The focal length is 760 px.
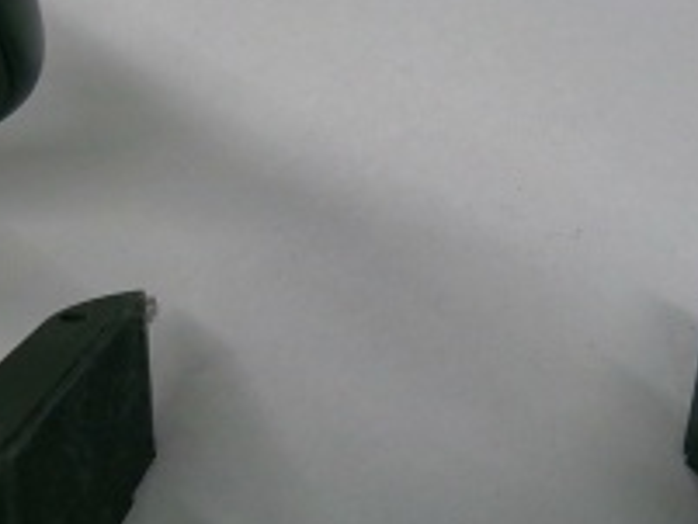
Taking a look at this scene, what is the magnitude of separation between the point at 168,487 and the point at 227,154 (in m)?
0.056

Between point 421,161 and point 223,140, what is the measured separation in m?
0.034

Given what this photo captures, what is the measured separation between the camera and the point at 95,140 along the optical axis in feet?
0.426

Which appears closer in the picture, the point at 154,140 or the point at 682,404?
the point at 682,404

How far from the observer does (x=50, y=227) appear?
0.121 meters

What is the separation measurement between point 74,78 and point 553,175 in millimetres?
87

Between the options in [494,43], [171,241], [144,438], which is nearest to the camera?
[144,438]

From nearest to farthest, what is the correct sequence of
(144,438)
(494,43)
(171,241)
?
(144,438) < (171,241) < (494,43)

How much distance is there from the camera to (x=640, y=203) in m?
0.123

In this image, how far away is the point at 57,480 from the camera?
0.213ft

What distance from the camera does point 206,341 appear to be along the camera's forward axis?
110 millimetres

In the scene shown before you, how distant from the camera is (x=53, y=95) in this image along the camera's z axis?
13.5 cm

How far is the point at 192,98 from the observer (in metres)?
0.135

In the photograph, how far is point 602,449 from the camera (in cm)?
10.1

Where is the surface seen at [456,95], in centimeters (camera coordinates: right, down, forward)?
(1.9, -3.0, 13.5)

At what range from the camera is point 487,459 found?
0.330 feet

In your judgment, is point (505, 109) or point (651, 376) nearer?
point (651, 376)

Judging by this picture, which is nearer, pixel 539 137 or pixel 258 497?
pixel 258 497

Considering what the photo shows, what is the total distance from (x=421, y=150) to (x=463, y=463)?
5.4cm

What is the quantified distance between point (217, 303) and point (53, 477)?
2.01 inches

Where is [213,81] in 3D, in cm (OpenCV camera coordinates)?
(-2.4, -3.3, 13.7)

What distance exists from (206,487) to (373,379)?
27mm

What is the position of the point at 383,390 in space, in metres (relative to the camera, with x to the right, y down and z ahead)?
(0.005, 0.018, 0.106)
